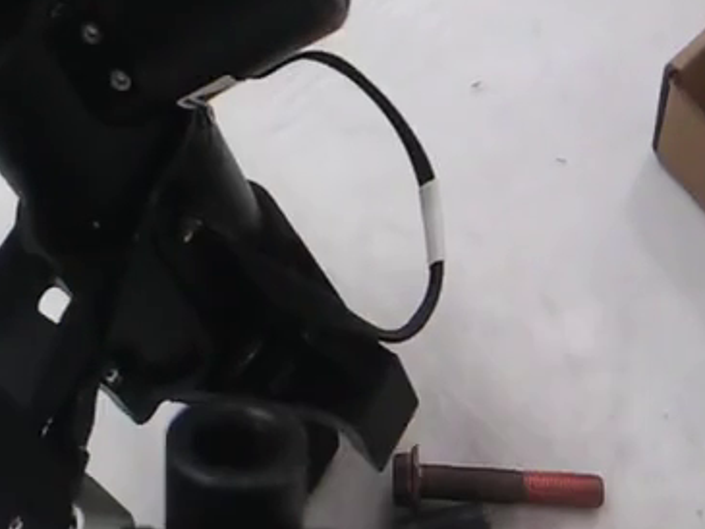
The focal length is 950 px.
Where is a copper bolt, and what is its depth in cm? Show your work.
Position in the image: (418, 479)
Edge pixels: (394, 476), (599, 476)
Size in pixels = 599 - 394 = 205 px
Actual size ≈ 6.6 cm
Depth = focal length · actual size / size in pixels = 950 · 6.6 / 205 = 30.6 cm
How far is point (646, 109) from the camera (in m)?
0.378
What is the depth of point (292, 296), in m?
0.239
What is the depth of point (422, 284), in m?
0.366
